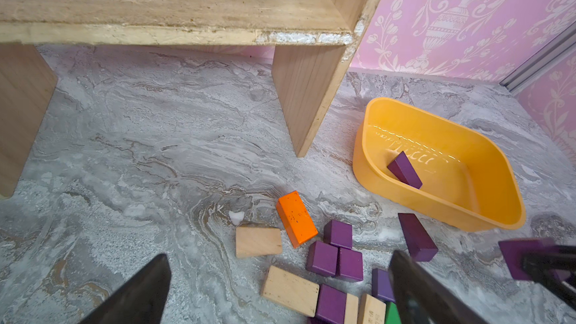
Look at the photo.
Question: Which side edge of the image is the purple brick at <421, 245> not close to, left or right?
Answer: left

Question: Moving from the orange block at <290, 207> to the purple brick at <421, 245>, does the horizontal pixel coordinate increase?
Answer: yes

Question: Suppose a half-photo thumbnail must include the yellow bin at <467, 194>. Which half, left or right, should it show?
Answer: right

